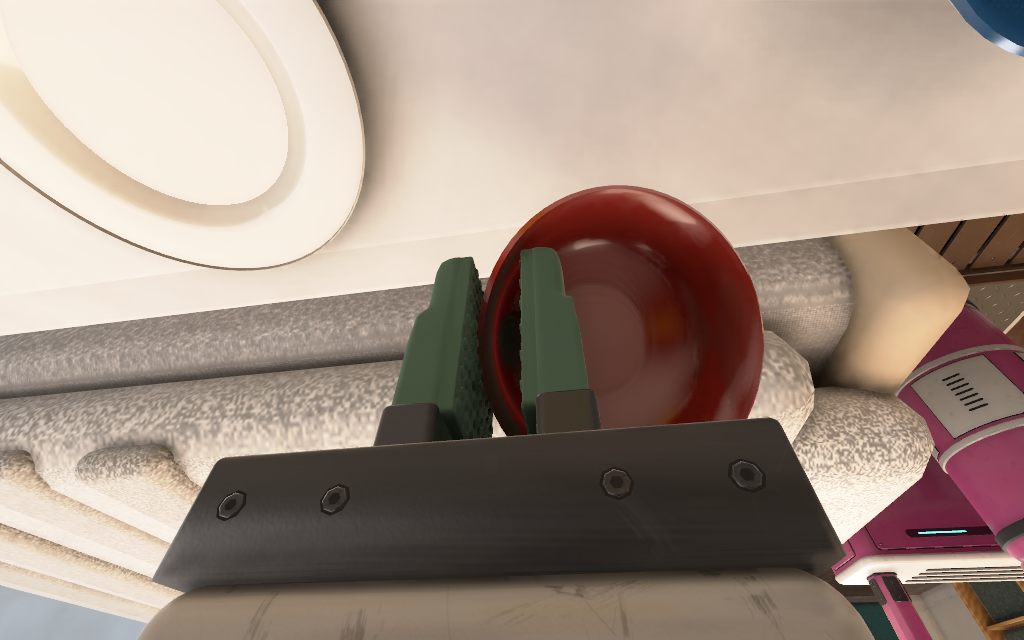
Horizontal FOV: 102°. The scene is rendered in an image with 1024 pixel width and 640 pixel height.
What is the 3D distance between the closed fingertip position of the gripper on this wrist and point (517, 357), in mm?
20

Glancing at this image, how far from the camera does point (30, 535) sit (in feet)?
2.42

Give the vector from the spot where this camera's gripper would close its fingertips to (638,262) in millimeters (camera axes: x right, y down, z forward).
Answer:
(47, -14, 17)

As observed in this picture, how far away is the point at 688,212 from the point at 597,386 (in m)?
0.07

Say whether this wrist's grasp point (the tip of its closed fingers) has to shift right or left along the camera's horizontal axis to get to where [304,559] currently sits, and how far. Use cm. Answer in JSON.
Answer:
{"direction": "left", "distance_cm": 2.8}

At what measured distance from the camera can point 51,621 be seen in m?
3.14

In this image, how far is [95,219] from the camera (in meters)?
0.18

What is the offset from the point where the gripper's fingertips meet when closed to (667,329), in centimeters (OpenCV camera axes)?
(5.8, 1.0, 2.0)

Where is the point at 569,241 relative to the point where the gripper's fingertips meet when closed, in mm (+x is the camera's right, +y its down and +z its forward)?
(21, -20, 9)

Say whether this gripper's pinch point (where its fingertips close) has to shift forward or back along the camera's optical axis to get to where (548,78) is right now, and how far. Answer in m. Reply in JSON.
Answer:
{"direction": "forward", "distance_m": 0.020}

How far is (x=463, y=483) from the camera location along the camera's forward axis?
0.208 feet

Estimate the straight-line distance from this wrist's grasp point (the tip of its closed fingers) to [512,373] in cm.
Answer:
2.4

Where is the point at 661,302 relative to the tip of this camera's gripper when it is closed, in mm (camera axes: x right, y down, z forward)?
(56, 0, 20)

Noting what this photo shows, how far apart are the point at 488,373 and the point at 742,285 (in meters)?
0.09

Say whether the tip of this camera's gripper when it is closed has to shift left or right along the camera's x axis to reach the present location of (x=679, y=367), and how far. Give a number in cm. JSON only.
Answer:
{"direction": "right", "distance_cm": 6.2}

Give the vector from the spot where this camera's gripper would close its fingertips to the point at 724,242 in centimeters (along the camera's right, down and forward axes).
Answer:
(6.8, -1.8, -0.2)

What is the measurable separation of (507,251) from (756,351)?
0.09 metres

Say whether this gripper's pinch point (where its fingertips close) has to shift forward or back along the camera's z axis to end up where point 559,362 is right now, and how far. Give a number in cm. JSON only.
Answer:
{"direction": "back", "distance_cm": 4.6}

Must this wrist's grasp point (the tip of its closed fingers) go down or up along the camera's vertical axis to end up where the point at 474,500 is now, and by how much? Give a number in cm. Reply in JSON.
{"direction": "down", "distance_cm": 3.3}

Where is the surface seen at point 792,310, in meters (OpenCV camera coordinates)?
(0.367, -0.012, 0.542)
